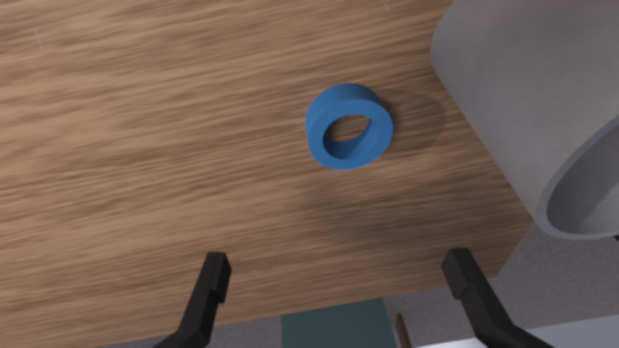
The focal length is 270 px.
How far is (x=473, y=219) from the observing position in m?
0.26

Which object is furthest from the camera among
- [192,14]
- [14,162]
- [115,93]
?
[14,162]

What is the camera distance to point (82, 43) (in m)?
0.13

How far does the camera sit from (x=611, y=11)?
70 millimetres

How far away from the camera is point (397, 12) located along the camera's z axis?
0.13 m

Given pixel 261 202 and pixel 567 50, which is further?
pixel 261 202

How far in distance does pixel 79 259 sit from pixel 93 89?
0.593ft

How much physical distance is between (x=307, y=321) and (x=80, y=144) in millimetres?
1302

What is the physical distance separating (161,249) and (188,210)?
6.4 cm

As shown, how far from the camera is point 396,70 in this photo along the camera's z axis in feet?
0.49

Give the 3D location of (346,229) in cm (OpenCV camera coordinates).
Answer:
(3.4, 5.1, 25.1)

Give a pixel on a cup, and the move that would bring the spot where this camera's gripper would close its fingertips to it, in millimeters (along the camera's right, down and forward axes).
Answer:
(542, 101), offset (52, -53, -35)

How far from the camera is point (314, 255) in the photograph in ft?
0.91

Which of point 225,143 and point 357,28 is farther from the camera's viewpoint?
point 225,143

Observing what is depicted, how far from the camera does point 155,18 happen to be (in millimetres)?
122

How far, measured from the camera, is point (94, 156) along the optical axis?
169mm

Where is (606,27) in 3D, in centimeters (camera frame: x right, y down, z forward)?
(7.3, -3.6, 6.7)

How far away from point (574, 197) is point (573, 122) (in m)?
0.06
